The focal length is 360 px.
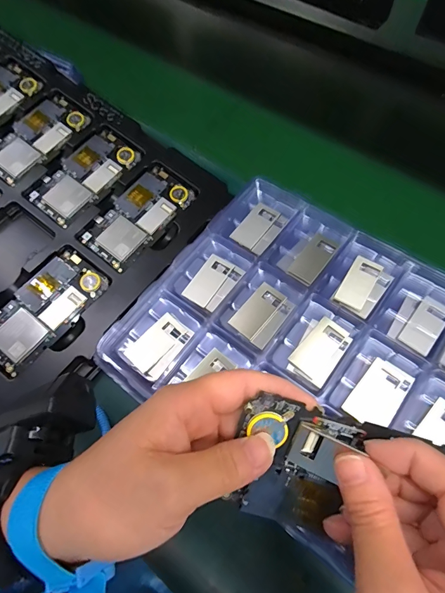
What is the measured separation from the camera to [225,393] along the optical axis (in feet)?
0.568

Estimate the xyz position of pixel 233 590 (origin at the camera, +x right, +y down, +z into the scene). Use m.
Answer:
(0.009, 0.231, 0.282)

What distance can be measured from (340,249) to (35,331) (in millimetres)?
291

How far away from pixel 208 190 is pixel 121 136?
0.134 metres

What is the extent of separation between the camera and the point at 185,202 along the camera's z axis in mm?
408

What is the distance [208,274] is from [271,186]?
102 mm

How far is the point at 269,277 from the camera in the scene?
0.281 m

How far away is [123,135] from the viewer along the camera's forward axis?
43.4 cm

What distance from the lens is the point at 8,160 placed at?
0.419 metres

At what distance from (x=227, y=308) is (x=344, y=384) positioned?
0.098 metres

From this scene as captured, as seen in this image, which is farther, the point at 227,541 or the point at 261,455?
the point at 227,541

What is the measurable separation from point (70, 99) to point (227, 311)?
0.370 m

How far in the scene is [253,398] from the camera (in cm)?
17.5

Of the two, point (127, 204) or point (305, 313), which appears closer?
point (305, 313)

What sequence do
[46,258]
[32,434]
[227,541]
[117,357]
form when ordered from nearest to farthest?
[32,434] < [117,357] < [227,541] < [46,258]

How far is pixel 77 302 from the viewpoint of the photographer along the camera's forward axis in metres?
0.363

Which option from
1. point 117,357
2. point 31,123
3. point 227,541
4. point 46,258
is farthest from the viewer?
point 31,123

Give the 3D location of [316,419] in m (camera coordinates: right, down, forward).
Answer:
(0.046, 0.060, 0.176)

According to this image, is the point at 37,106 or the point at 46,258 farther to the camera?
the point at 37,106

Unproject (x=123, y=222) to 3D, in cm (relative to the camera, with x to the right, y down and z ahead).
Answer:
(-11.0, -8.2, 39.9)

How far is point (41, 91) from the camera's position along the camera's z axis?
0.450 m

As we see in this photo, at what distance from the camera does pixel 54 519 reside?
152mm

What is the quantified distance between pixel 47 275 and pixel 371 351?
31.4cm
